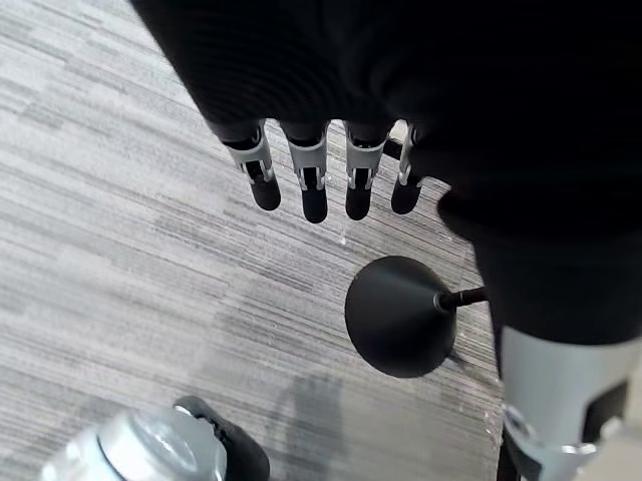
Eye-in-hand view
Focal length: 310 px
What's the distance from my viewpoint to the point at (559, 333)? (in centimeters) 6.9 cm
Tell me if the point at (142, 164) is beyond 70 cm from the camera. (Y/N) N
What distance is the point at (550, 357) from the camera at? (in centimeters) 7.2 cm
Need the camera-distance difference: the point at (287, 262) minus the point at (399, 196). (in centimeters) 34.9 cm
